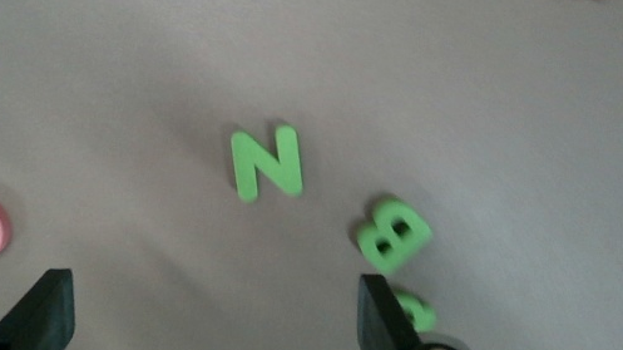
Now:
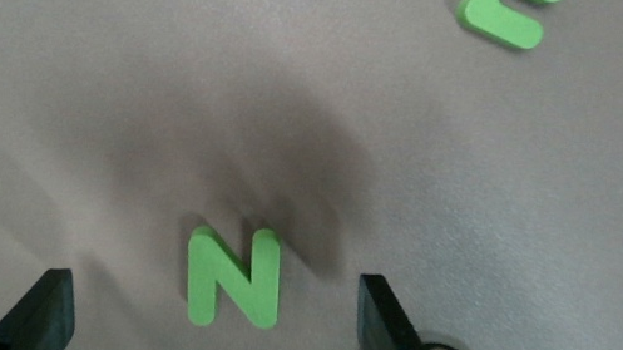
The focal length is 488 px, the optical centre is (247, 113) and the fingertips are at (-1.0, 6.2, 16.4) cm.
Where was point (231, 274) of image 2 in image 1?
[264, 158]
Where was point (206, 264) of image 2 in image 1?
[245, 153]
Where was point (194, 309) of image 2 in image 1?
[242, 189]
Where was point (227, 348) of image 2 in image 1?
[272, 215]
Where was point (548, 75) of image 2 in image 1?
out of view
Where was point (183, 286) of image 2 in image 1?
[231, 177]
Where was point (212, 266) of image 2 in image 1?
[250, 154]
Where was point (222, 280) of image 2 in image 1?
[259, 163]
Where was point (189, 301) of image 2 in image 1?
[238, 184]
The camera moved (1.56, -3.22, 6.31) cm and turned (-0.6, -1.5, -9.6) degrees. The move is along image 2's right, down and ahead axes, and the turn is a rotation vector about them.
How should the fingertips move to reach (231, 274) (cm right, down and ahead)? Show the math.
In image 1: (264, 158)
Lens distortion: small
Corrected for the turn = (264, 158) rotated by (0.6, 1.5, 9.6) degrees = (269, 156)
Parallax in y = 156 - 274 = -118 px
Pixels from centre = 156 - 113 = 43 px
Depth = (focal length * move down - pixels from centre * move ahead) / parallax = (488 * (-3.22) - 43 * 6.31) / (-118) = (-1571.36 - 271.33) / (-118) = -1842.69 / (-118) = 15.6 cm
Right of the camera = (x - centre x) * depth / focal length = (231 - 247) * 15.6 / 488 = -0.5 cm
Down from the camera = (y - centre y) * depth / focal length = (274 - 113) * 15.6 / 488 = 5.1 cm
Offset = (right, down, depth) - fingertips = (-0.5, 5.1, 15.6) - (-1.0, 6.2, 16.4) = (0.5, -1.1, -0.8) cm
Would the fingertips close on that exact spot? maybe
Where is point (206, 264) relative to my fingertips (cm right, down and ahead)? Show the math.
In image 1: (245, 153)
Lens distortion: small
Corrected for the turn = (245, 153) rotated by (0.6, 1.5, 9.6) degrees = (252, 148)
Parallax in y = 148 - 264 = -116 px
Pixels from centre = 148 - 113 = 35 px
Depth = (focal length * move down - pixels from centre * move ahead) / parallax = (488 * (-3.22) - 35 * 6.31) / (-116) = (-1571.36 - 220.85) / (-116) = -1792.21 / (-116) = 15.5 cm
Right of the camera = (x - centre x) * depth / focal length = (206 - 247) * 15.5 / 488 = -1.3 cm
Down from the camera = (y - centre y) * depth / focal length = (264 - 113) * 15.5 / 488 = 4.8 cm
Offset = (right, down, depth) - fingertips = (-1.3, 4.8, 15.5) - (-1.0, 6.2, 16.4) = (-0.3, -1.4, -0.9) cm
Would the fingertips close on that exact spot? maybe
